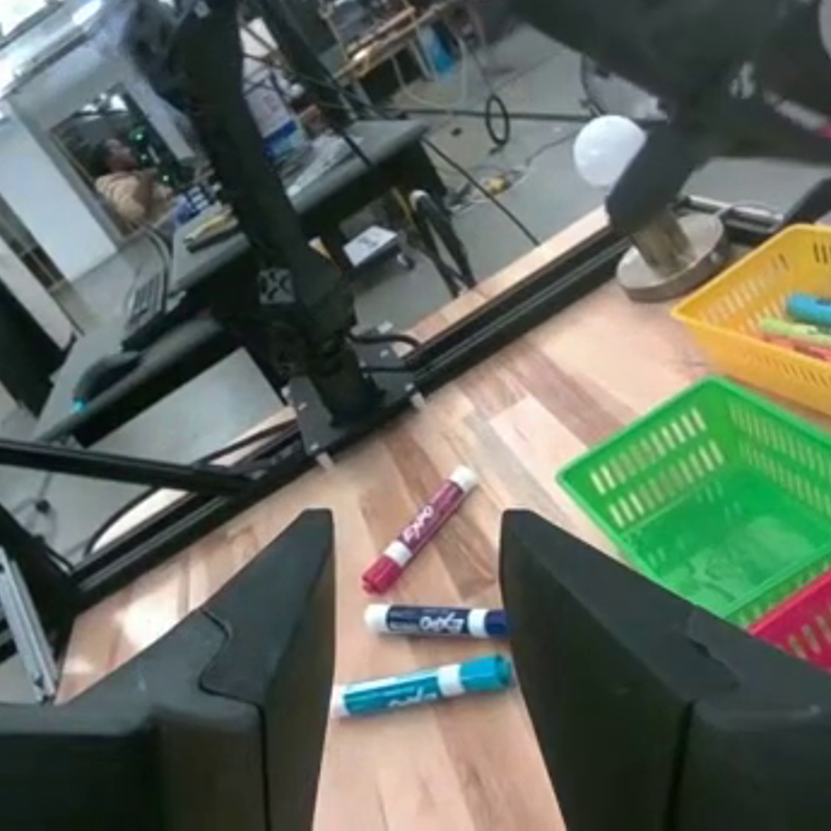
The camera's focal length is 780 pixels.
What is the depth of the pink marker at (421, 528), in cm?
58.6
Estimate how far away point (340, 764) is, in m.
0.44
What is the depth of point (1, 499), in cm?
76.9
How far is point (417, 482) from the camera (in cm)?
63.6
